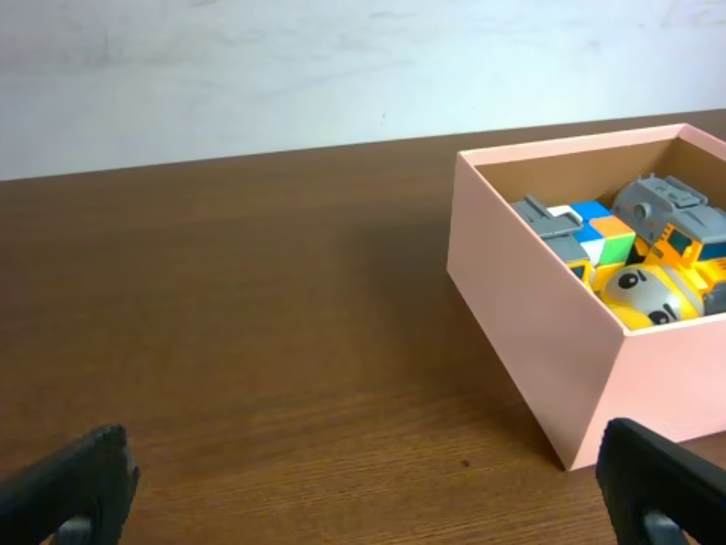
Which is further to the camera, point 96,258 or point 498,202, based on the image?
point 96,258

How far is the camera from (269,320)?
14.25 inches

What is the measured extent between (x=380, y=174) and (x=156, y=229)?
0.238 m

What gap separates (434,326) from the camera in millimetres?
351

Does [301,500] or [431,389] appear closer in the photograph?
[301,500]

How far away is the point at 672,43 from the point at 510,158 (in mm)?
445

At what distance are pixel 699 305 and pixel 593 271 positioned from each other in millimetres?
70

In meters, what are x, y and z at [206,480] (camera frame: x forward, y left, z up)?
(0.263, 0.084, -0.111)

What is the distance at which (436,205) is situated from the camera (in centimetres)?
48.8

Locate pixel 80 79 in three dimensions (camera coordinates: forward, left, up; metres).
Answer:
(0.524, 0.301, 0.206)

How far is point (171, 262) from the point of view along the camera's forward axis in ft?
1.394

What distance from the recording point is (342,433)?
28.3cm

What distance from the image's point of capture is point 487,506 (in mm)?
246

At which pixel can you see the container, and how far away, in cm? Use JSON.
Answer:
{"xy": [549, 356], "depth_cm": 26.3}

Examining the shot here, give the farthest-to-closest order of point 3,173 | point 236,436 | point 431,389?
point 3,173, point 431,389, point 236,436

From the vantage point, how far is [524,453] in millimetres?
269

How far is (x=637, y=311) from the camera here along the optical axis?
28.7 cm

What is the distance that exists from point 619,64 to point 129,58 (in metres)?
0.585
